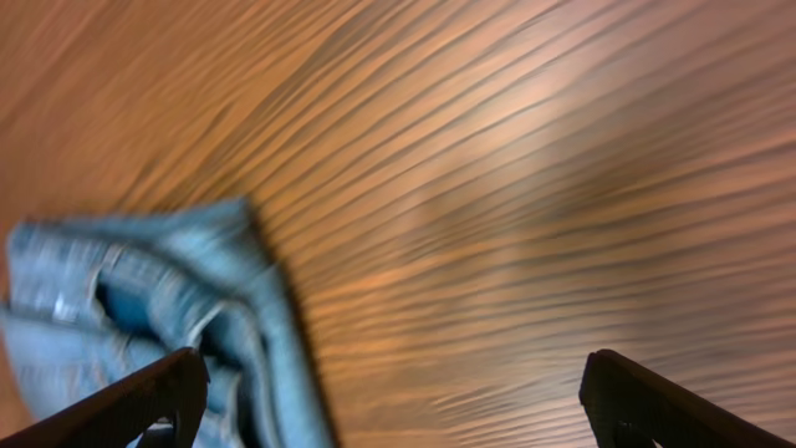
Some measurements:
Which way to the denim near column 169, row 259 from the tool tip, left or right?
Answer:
It's left for the denim near column 169, row 259.
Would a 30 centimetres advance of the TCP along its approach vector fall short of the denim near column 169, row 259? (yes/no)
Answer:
no
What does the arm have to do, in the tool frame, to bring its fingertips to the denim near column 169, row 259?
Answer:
Move 13.0 centimetres to the left, 4.4 centimetres down and 12.8 centimetres forward.
